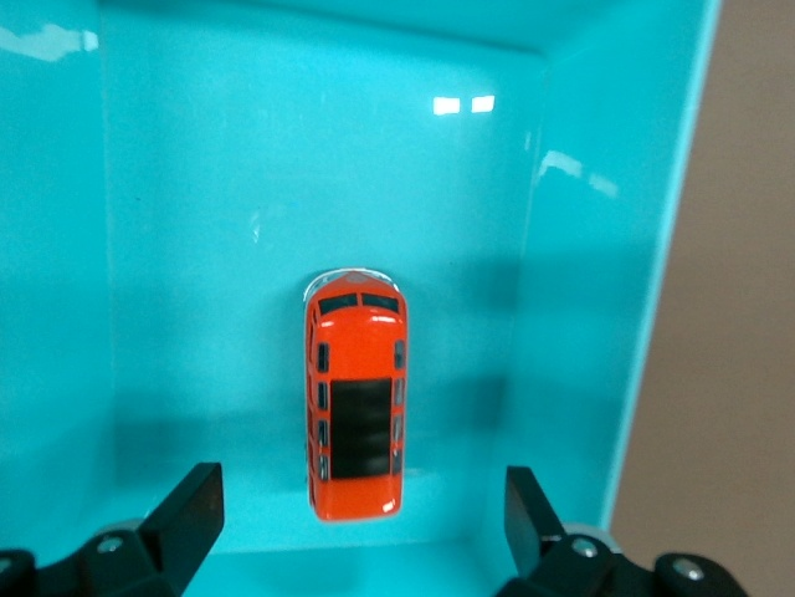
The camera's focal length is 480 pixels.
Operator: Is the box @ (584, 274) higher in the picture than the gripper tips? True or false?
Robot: true
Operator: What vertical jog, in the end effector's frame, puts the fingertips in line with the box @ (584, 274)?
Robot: up: 6.5 centimetres
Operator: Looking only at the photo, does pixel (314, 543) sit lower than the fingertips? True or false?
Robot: true
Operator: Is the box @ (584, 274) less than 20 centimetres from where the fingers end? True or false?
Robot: true
